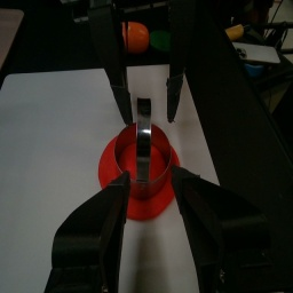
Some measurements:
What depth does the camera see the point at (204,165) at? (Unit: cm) 22.5 cm
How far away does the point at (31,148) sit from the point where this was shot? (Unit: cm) 22.9 cm
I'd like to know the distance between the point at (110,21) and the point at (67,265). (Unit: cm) 13.9 cm
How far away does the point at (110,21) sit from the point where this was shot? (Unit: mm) 149 mm
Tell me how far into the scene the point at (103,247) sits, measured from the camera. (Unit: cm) 7.4 cm
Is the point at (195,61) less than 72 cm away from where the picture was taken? yes
